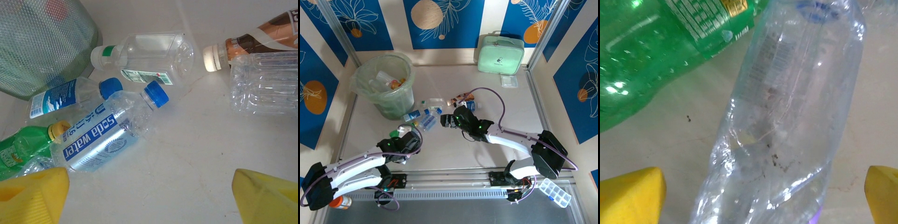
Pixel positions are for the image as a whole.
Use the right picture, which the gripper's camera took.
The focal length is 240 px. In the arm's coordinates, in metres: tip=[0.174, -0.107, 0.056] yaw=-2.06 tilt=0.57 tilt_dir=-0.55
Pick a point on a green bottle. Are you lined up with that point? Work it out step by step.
Green bottle: pixel (647, 26)
Spot straight below the gripper: (761, 160)
Offset right in the image ≈ -0.045 m
Offset up in the image ≈ 0.060 m
Image right, in the arm's axes = (cos(yaw), sin(yaw)) = (cos(-2.06), sin(-2.06)) = (-0.470, -0.883)
Image up, in the arm's axes = (-sin(yaw), cos(yaw)) = (0.883, -0.470)
Move = offset right × image right + offset up × image up = -0.045 × (-0.470, -0.883) + 0.060 × (0.883, -0.470) = (0.074, 0.012) m
Goal = tip + move = (0.174, -0.107) + (0.074, 0.012) = (0.248, -0.095) m
Length of the move = √(0.074² + 0.012²) = 0.075 m
Lined up (within 0.02 m)? 0.075 ≥ 0.02, so no
